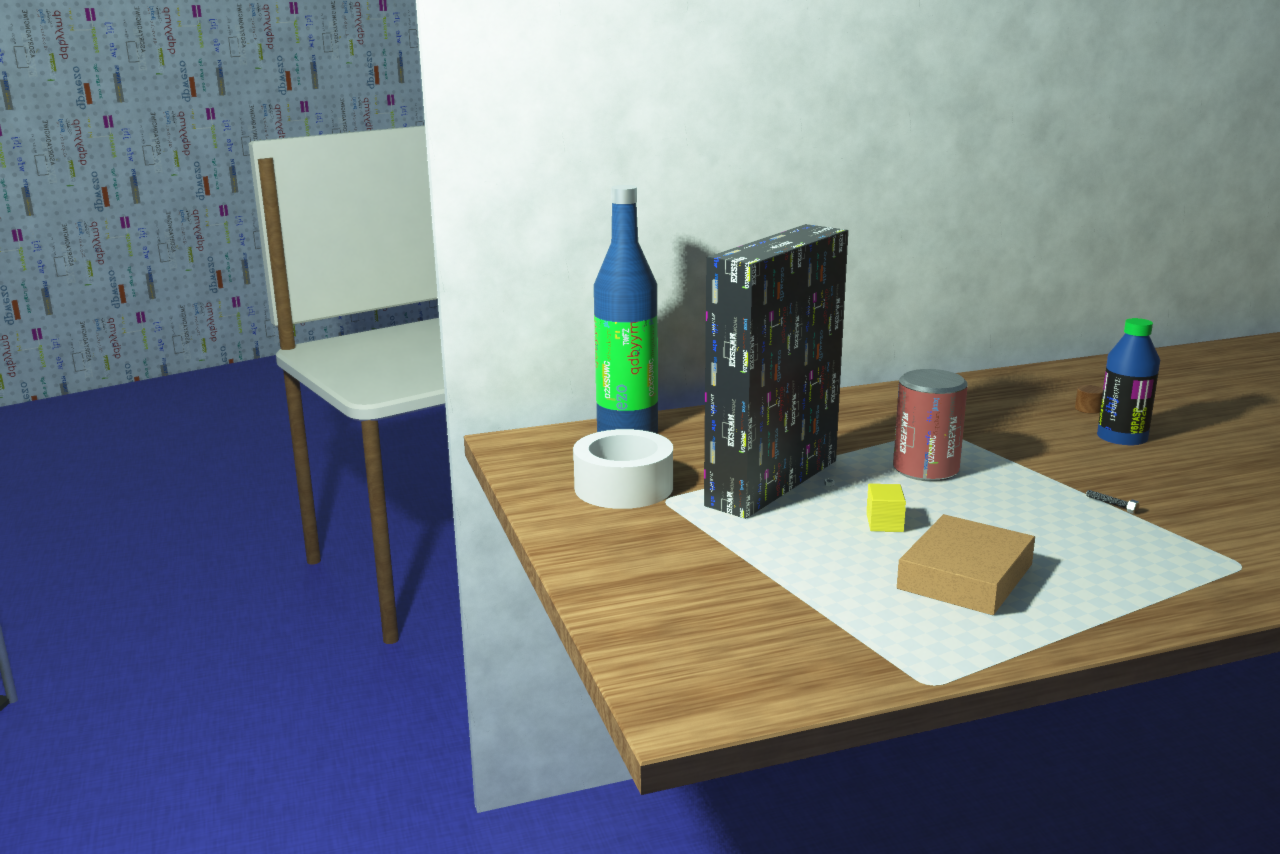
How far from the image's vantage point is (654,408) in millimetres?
1464

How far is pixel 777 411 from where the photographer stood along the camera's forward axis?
1.255m

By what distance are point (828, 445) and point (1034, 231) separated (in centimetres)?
56.3

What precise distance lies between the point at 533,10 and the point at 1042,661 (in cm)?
89.8

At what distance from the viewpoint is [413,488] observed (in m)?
2.810

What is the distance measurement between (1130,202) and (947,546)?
863 millimetres

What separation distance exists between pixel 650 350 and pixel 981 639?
56.1 centimetres

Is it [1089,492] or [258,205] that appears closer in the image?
[1089,492]

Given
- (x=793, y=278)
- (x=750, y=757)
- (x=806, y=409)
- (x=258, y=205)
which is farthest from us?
(x=258, y=205)

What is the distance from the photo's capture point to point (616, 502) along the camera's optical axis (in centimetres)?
127.7

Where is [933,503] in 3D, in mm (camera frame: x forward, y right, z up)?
(1283, 314, -82)

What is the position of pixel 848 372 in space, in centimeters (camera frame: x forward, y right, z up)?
(168.2, 29.2, 7.6)

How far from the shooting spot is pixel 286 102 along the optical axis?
3.568 m

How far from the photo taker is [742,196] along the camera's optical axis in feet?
5.050

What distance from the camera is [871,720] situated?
0.931 metres

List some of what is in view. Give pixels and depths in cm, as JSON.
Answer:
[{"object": "box", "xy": [772, 365], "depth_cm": 122.6}]

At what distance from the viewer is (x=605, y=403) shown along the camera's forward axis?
145.0 cm

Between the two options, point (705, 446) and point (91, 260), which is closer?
point (705, 446)
